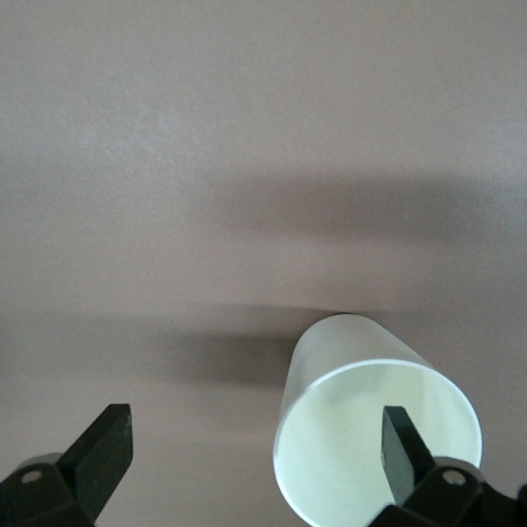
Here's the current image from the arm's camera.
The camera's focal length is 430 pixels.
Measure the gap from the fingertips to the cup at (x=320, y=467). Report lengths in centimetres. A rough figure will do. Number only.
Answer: 4
